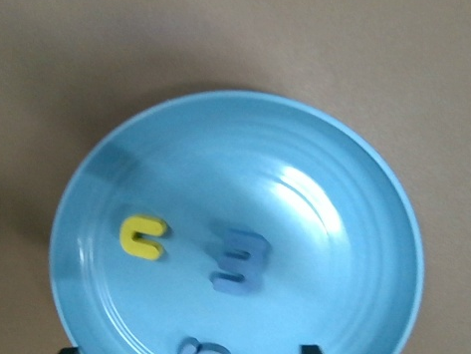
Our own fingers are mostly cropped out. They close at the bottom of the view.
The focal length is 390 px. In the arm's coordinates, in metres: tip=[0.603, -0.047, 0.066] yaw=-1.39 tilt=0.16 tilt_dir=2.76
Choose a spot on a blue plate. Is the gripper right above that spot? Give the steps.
Blue plate: pixel (253, 165)
Going straight down, the gripper lands at: (207, 286)
Offset right in the image ≈ 0.027 m
Offset up in the image ≈ 0.071 m
Image right, in the arm's axes = (cos(yaw), sin(yaw)) = (cos(-1.39), sin(-1.39)) = (0.180, -0.984)
Image up, in the arm's axes = (-sin(yaw), cos(yaw)) = (0.984, 0.180)
Move = offset right × image right + offset up × image up = 0.027 × (0.180, -0.984) + 0.071 × (0.984, 0.180) = (0.075, -0.014) m
Target = tip + move = (0.603, -0.047) + (0.075, -0.014) = (0.678, -0.061) m
Length of the move = √(0.075² + (-0.014)²) = 0.076 m
Lined up (within 0.02 m)? 0.076 ≥ 0.02, so no
